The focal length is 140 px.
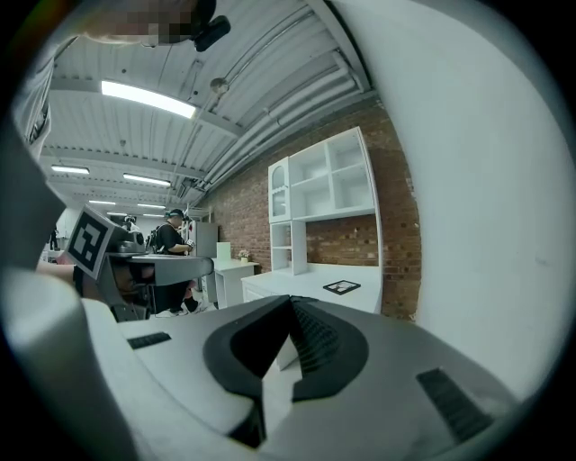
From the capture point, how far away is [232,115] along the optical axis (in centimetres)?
162.7

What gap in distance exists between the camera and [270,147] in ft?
6.52

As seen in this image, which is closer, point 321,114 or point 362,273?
point 362,273

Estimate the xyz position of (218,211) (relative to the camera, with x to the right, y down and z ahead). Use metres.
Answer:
(-1.678, -0.372, 3.082)

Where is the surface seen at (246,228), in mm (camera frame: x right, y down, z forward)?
(-700, 31, 2254)

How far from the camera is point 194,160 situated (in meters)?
2.58

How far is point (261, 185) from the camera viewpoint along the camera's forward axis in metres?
2.06

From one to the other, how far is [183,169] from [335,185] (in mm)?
3561

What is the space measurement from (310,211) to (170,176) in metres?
3.96

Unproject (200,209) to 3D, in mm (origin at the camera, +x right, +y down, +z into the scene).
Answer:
(-2426, -476, 3393)

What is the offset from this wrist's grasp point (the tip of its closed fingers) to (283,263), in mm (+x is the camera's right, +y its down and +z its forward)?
(-39, 357, 1363)

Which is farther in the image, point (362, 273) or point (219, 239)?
point (219, 239)

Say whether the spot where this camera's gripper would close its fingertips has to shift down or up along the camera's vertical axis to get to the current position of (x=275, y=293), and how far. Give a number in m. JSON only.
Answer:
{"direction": "down", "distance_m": 0.376}

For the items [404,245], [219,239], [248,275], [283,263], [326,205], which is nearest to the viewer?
[404,245]

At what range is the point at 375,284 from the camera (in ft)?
2.50

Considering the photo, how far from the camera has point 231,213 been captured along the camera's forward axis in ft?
8.61

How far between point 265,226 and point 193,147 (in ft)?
7.28

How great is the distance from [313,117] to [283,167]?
0.88 metres

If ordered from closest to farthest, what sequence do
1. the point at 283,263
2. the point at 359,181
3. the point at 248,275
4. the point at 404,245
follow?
the point at 404,245 < the point at 359,181 < the point at 283,263 < the point at 248,275

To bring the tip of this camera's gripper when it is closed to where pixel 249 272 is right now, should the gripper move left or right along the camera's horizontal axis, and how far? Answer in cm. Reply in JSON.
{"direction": "left", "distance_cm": 52.2}

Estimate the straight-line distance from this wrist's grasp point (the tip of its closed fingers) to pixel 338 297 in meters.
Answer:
0.71

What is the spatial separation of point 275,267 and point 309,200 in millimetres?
793

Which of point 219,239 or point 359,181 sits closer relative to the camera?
point 359,181

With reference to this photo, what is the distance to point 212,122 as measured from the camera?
4.965ft

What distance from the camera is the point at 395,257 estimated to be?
36.33 inches

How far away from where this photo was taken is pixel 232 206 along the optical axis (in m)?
2.62

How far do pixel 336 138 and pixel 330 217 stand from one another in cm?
67.4
